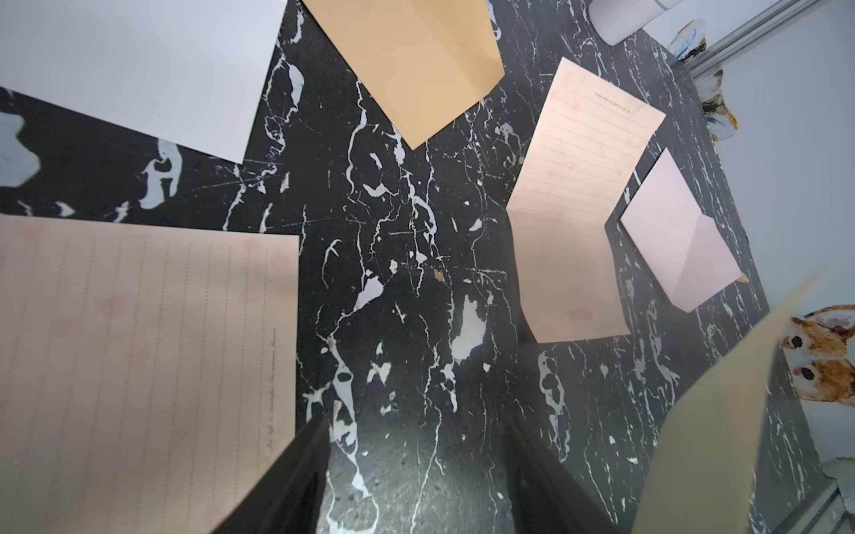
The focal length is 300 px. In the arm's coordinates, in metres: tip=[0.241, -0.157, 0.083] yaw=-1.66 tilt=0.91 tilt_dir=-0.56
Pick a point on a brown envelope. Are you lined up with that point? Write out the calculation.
Brown envelope: at (420, 49)
Where the gripper would land if lowered vertically: (349, 403)
Error right in the image ≈ 0.039 m
Error up in the image ≈ 0.242 m
Image right, in the arm's axes = (cos(yaw), sin(yaw)) = (cos(-1.66), sin(-1.66)) = (-0.089, -0.996)
Image up, in the arm's axes = (-sin(yaw), cos(yaw)) = (0.996, -0.089)
Move = error right × image right + error up × image up = 0.039 × (-0.089, -0.996) + 0.242 × (0.996, -0.089) = (0.238, -0.060) m
Goal = tip + move = (0.241, -0.157) + (0.238, -0.060) = (0.479, -0.217) m
Distance to move = √(0.238² + (-0.060)²) = 0.245 m
Lined up (within 0.02 m)? 0.245 ≥ 0.02, so no
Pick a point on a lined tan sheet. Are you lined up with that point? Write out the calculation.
Lined tan sheet: at (595, 128)
Where the gripper would land if lowered vertically: (349, 403)
Error right in the image ≈ 0.170 m
Error up in the image ≈ 0.187 m
Image right, in the arm's axes = (cos(yaw), sin(yaw)) = (cos(-1.66), sin(-1.66)) = (-0.089, -0.996)
Image up, in the arm's axes = (-sin(yaw), cos(yaw)) = (0.996, -0.089)
Move = error right × image right + error up × image up = 0.170 × (-0.089, -0.996) + 0.187 × (0.996, -0.089) = (0.171, -0.186) m
Goal = tip + move = (0.241, -0.157) + (0.171, -0.186) = (0.412, -0.343) m
Distance to move = √(0.171² + (-0.186)²) = 0.253 m
Lined up (within 0.02 m)? 0.253 ≥ 0.02, so no
